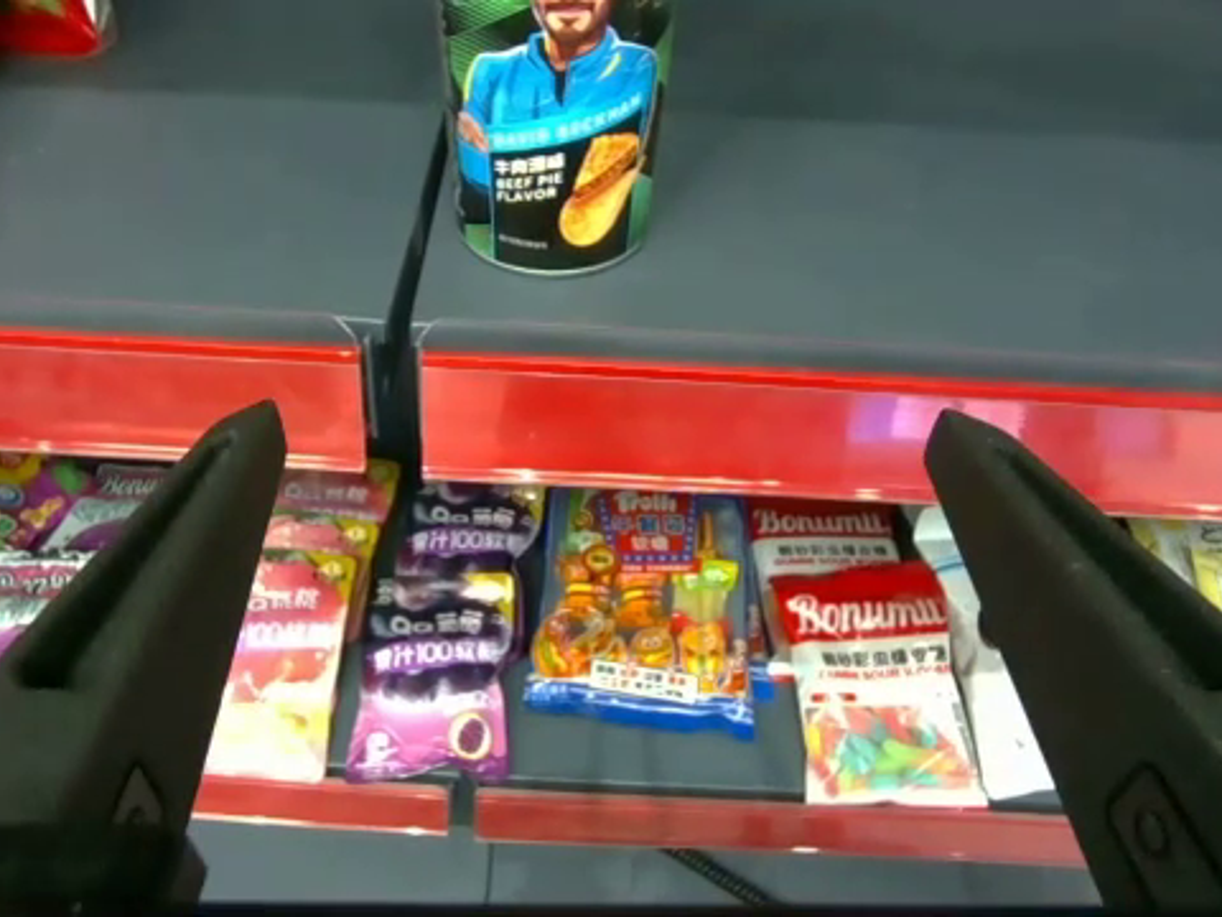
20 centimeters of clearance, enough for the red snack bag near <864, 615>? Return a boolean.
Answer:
True
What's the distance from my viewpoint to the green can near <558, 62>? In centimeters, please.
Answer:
I'd estimate 21.3 centimeters.
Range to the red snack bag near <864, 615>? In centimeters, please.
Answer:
60.3 centimeters.
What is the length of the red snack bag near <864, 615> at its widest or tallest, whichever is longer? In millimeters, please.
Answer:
I'd guess 162 millimeters.
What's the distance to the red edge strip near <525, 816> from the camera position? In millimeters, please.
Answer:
The depth is 570 millimeters.
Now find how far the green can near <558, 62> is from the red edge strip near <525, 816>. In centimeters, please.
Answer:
It's about 49.2 centimeters.
